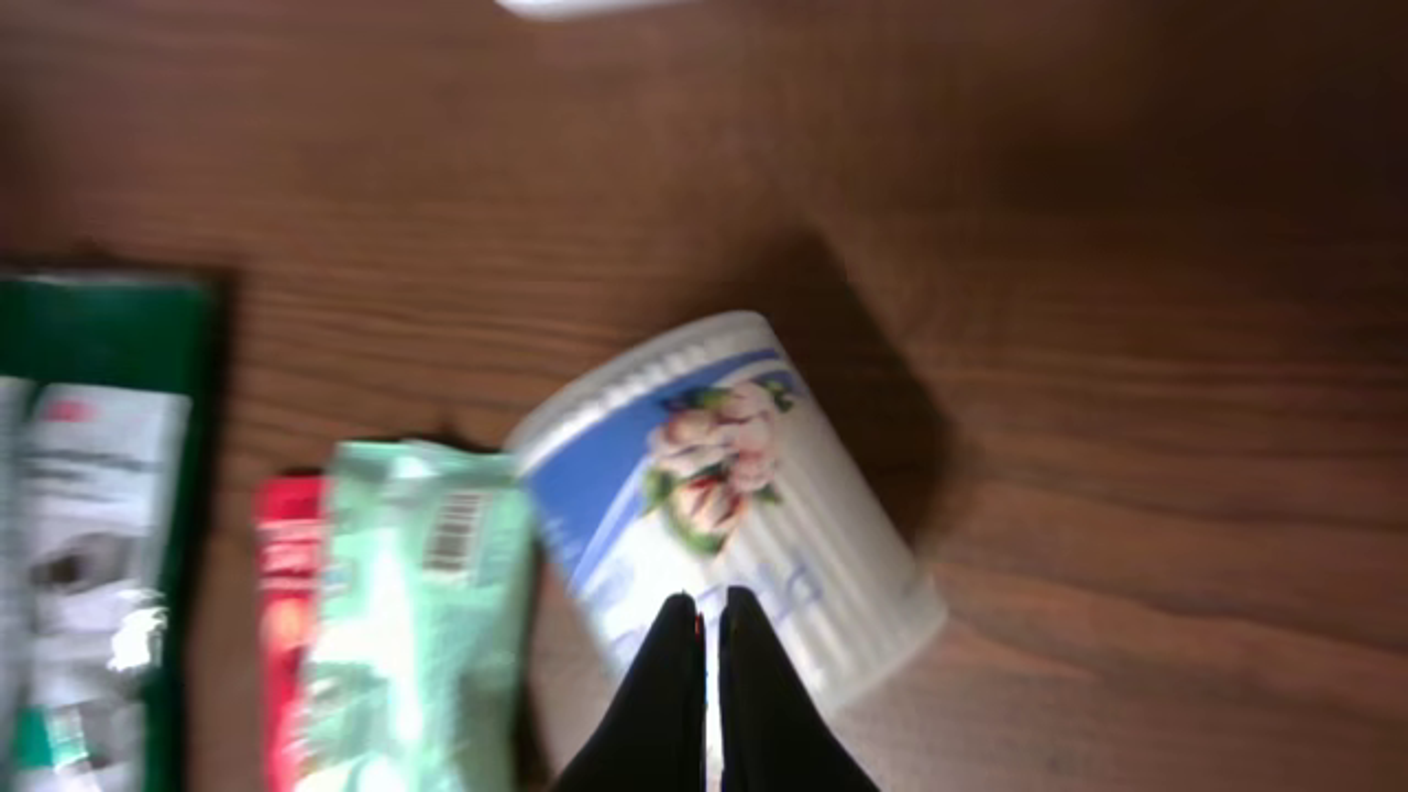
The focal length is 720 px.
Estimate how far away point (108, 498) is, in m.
0.248
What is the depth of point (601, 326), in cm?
23.1
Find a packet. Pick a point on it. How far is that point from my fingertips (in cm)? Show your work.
Where the fingertips would meet: at (695, 655), depth: about 9.5 cm
Packet: at (412, 663), depth: about 21.6 cm
Forward = object depth - fingertip depth = 21.6 - 9.5 = 12.1 cm
Right of the fingertips: about -8.7 cm
Down from the fingertips: about 4.7 cm
Straight-line distance = sqrt(forward^2 + right^2 + down^2) = sqrt(12.1^2 + (-8.7)^2 + 4.7^2) = 15.6 cm
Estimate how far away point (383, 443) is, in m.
0.249
